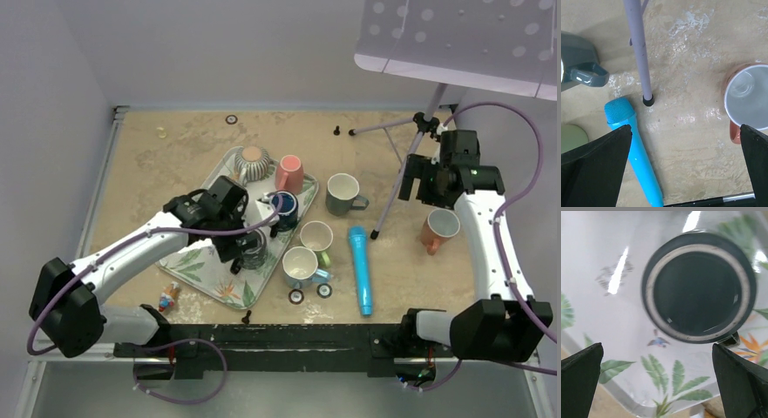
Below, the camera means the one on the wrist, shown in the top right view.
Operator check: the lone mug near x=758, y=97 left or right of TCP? right
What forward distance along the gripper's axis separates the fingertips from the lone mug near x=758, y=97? 12.4 centimeters
